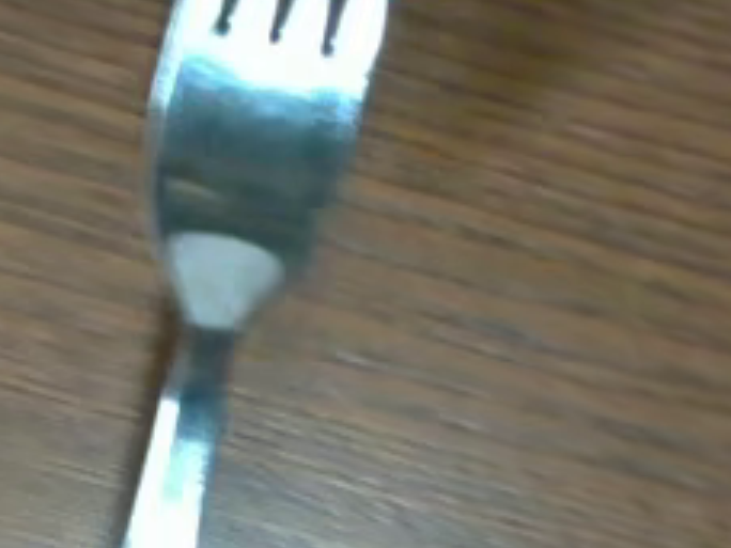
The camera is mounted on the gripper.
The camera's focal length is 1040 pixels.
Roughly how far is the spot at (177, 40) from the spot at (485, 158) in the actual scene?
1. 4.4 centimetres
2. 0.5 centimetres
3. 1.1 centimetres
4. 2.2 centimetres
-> 1
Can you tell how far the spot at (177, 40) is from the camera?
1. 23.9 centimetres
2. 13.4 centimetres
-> 2
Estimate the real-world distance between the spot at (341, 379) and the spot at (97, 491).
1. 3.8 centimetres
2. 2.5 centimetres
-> 1
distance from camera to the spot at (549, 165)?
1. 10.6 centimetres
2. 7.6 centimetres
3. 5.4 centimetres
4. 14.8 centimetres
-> 4
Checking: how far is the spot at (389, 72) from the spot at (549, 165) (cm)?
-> 2.5 centimetres
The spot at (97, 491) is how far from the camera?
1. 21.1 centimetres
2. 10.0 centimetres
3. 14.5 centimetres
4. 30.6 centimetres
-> 3
